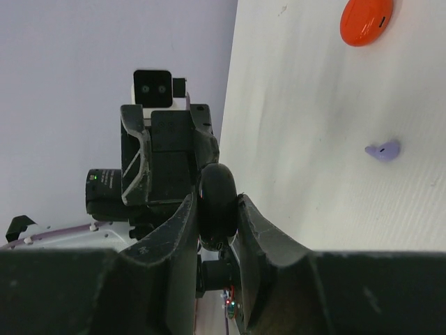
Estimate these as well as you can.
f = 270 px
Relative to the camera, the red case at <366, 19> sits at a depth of 231 mm.
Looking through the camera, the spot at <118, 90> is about 690 mm away.
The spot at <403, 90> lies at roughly 216 mm from the camera.
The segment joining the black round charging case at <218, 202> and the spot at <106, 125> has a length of 671 mm.
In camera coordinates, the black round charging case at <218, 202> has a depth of 133 mm.
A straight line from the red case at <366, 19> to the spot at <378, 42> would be 24 mm long.
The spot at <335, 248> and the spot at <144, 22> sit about 644 mm from each other.
